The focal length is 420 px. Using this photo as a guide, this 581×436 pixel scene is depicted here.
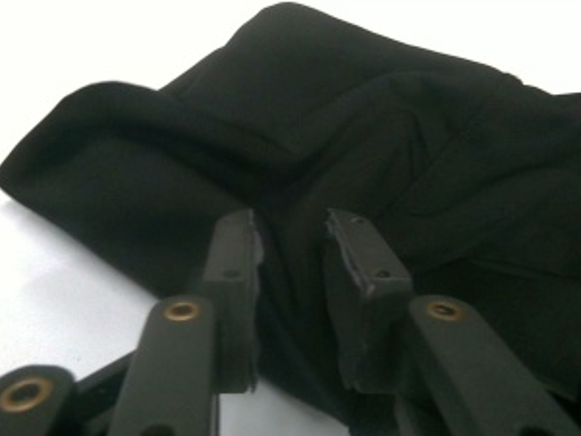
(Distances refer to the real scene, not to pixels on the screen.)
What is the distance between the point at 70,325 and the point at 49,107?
0.083m

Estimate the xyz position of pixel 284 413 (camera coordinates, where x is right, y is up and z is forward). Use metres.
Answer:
(-0.002, -0.048, 0.103)

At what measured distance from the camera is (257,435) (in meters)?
0.110

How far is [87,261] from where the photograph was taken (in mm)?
115

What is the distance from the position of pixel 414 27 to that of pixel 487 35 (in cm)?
5.0

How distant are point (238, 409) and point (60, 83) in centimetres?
13.3

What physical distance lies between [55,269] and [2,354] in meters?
0.026

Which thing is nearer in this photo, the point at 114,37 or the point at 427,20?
the point at 114,37

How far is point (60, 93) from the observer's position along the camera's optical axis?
0.488 ft

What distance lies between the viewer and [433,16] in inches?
9.93

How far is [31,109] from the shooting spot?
142 mm

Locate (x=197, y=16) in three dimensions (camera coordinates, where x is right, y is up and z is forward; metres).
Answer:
(-0.044, 0.095, 0.194)

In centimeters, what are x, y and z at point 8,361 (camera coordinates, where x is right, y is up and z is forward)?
(-7.2, -3.7, 10.0)

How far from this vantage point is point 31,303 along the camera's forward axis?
109mm

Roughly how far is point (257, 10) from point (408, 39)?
0.272 feet

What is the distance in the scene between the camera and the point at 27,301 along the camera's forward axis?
0.109 meters

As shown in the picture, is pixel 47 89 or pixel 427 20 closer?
pixel 47 89

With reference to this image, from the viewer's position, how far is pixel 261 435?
0.110 m

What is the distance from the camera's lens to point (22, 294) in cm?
11.0
